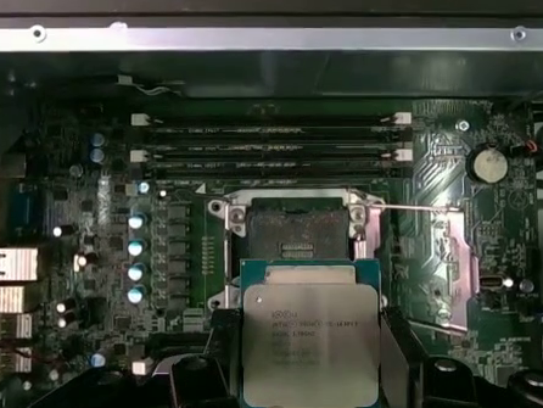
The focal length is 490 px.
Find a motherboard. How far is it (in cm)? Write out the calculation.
Position in the image: (150, 195)
Edge pixels: (9, 241), (536, 237)
Span in the image = √((536 − 9)² + (241 − 237)²) = 527 px
Real span ≈ 30.2 cm
Distance = focal length × real span ÷ span in the image = 490 × 30.2 ÷ 527 = 28.1 cm
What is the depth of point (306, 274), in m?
0.155
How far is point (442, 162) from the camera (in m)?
0.286
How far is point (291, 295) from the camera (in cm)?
15.3
